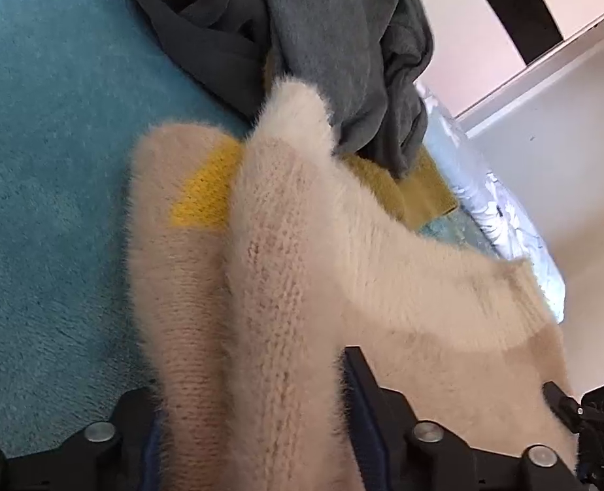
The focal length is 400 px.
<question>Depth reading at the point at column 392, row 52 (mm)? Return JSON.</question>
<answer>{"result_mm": 269}</answer>
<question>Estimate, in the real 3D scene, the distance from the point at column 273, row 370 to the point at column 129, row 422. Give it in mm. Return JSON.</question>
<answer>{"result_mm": 37}</answer>
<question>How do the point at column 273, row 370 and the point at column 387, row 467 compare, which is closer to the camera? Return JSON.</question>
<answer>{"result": "point at column 387, row 467"}</answer>
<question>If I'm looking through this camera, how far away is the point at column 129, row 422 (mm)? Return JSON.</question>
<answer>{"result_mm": 78}</answer>
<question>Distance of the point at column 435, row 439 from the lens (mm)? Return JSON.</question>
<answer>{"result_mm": 75}</answer>
